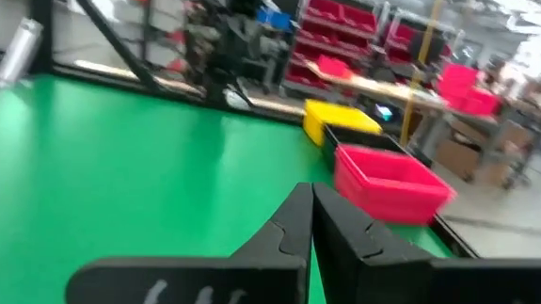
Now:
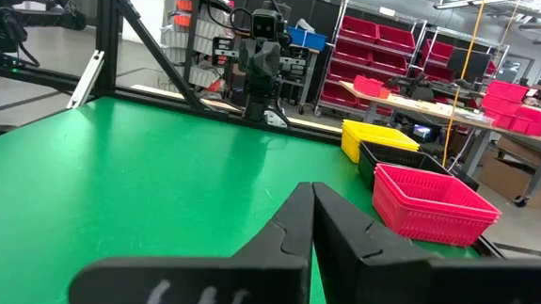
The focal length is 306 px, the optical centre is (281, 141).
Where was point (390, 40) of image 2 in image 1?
[354, 22]
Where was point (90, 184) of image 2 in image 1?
[26, 173]
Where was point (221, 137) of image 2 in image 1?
[179, 119]
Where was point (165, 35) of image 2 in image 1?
[116, 7]
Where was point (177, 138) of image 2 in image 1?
[130, 121]
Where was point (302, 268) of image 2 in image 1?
on the gripper
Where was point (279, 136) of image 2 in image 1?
[241, 118]
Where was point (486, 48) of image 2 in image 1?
[443, 32]
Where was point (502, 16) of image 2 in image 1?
[458, 2]
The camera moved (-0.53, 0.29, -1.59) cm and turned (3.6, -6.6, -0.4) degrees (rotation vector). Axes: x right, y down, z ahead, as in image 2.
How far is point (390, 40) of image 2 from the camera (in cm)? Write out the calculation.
In image 1: (354, 22)
Lens distortion: small
Corrected for the turn = (354, 22) rotated by (-3.6, 6.6, 0.4) degrees = (391, 41)
Disparity in x = 391 - 390 = 1 px, too small to triangulate
Depth ~ 363.6 cm
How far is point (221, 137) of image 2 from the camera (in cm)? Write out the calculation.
In image 1: (179, 119)
Lens distortion: small
Corrected for the turn = (179, 119) rotated by (-3.6, 6.6, 0.4) degrees = (217, 138)
Disparity in x = 217 - 221 = -4 px, too small to triangulate
Depth ~ 62.7 cm
